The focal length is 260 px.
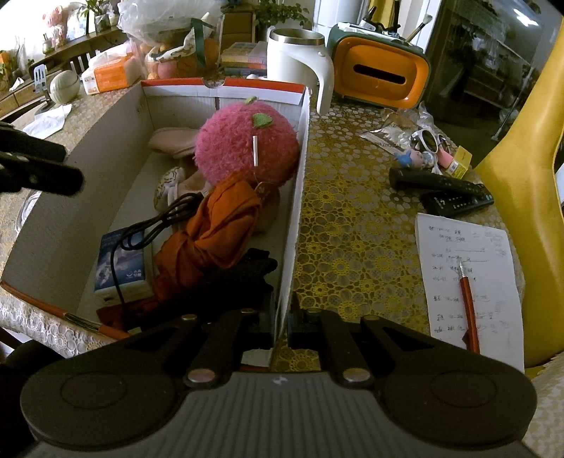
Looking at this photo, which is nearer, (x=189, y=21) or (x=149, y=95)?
(x=149, y=95)

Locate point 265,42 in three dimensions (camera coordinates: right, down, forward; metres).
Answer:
(-0.036, -0.475, 0.524)

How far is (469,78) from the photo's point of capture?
155.8cm

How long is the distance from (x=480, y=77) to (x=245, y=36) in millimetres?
2040

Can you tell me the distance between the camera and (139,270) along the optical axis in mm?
197

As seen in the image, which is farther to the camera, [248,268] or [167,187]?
[167,187]

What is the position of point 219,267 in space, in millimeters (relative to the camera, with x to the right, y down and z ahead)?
(-48, 26, 203)

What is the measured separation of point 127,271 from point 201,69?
46.2 cm

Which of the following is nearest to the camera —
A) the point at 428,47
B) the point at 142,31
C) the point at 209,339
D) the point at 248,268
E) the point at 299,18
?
the point at 209,339

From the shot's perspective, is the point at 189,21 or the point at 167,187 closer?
the point at 167,187

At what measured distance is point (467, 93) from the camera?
5.505ft

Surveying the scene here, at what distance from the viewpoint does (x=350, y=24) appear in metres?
0.372

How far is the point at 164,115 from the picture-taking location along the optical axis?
300mm

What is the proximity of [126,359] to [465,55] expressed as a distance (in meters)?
2.560

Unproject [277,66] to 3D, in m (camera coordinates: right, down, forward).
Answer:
(-0.004, -0.274, 0.365)

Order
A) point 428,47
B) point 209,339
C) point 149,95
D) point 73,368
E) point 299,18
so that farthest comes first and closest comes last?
1. point 299,18
2. point 428,47
3. point 149,95
4. point 209,339
5. point 73,368

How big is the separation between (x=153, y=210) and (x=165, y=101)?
143mm

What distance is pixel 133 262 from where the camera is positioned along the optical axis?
202mm

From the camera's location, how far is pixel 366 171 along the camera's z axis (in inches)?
13.78

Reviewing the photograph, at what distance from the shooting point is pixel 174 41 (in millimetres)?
402

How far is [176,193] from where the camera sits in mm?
221

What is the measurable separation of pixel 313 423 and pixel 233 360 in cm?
3.0

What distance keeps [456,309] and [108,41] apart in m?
2.421
